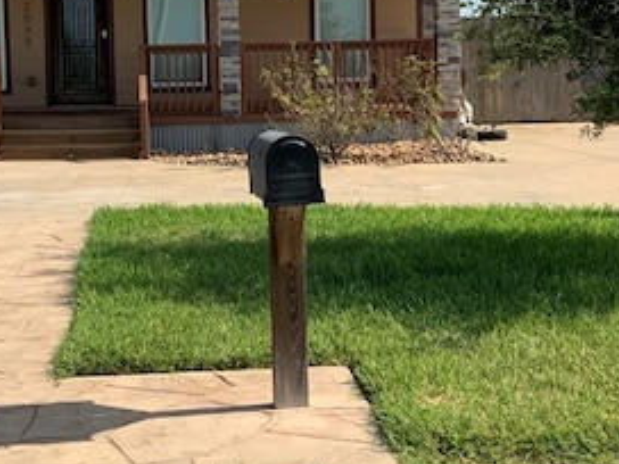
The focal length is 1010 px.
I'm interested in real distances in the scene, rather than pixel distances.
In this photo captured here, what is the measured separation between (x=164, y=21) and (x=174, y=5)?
31 centimetres

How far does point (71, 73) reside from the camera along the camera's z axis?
1666 centimetres

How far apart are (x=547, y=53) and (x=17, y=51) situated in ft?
39.2

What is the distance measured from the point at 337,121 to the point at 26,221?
590cm

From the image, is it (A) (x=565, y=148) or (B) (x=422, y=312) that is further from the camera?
(A) (x=565, y=148)

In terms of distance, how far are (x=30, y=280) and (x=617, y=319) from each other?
3.66 meters

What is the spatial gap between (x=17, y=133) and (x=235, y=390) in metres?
11.1

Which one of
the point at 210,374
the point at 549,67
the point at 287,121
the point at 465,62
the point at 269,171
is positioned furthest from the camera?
the point at 465,62

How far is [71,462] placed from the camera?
3.76 m

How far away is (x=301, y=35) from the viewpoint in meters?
17.0

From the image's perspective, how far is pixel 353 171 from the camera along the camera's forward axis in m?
13.0

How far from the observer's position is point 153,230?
807 cm

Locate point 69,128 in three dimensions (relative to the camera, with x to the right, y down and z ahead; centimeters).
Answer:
(-365, -157, 1508)

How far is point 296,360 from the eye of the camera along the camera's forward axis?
430 centimetres

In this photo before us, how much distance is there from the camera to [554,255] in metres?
6.85

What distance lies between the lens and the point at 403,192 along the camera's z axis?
432 inches

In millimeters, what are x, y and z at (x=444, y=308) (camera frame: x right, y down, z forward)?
(737, 409, 5677)

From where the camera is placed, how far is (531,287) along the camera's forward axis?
6.06m

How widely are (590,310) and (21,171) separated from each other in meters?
9.20

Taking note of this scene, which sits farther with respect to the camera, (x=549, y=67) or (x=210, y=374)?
(x=549, y=67)

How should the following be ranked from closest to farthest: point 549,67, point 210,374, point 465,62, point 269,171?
1. point 269,171
2. point 210,374
3. point 549,67
4. point 465,62

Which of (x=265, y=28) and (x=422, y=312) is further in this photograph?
(x=265, y=28)

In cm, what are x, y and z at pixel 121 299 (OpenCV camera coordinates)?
(-111, 39, 595)
